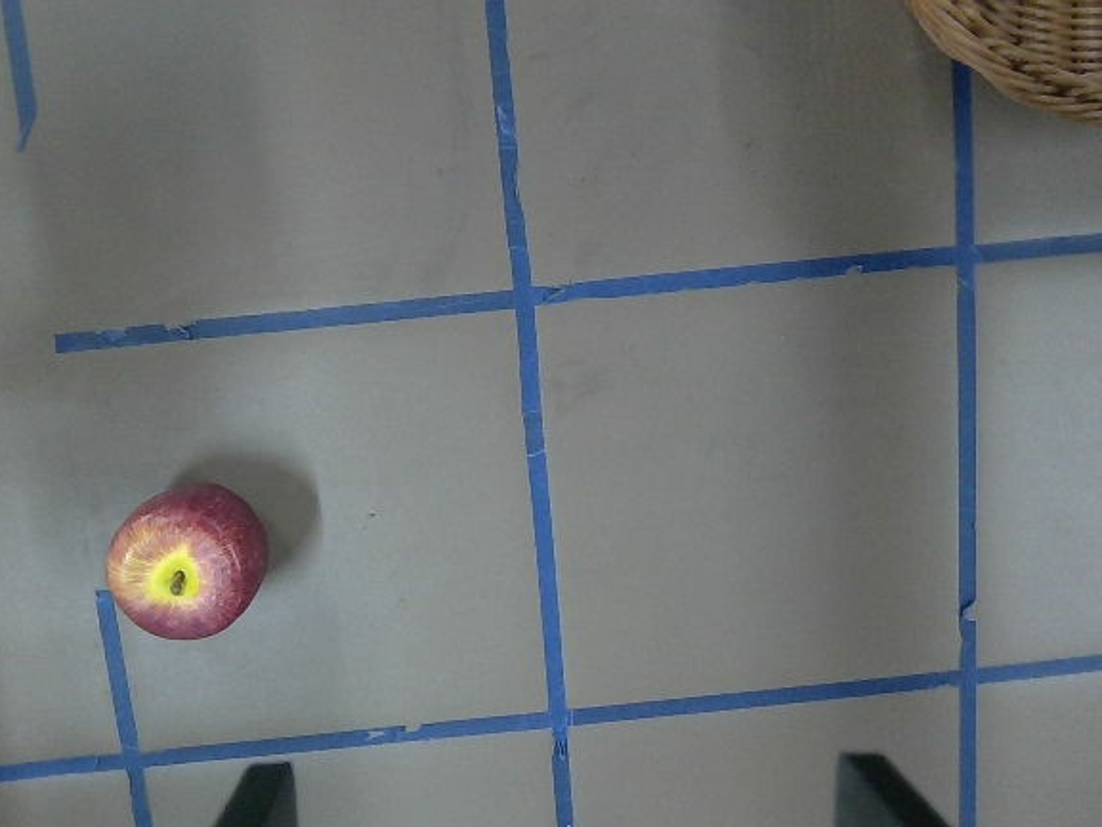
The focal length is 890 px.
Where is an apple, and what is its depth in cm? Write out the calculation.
Position in the image: (188, 554)
Opposite edges: (130, 619), (245, 504)
Size in pixels = √((245 − 130)² + (619 − 504)²) = 163 px
Physical size ≈ 7.7 cm
Distance from the camera = focal length × physical size / size in pixels = 890 × 7.7 / 163 = 42.0 cm
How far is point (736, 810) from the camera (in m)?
0.522
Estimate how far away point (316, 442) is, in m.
0.481
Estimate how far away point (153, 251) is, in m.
0.463
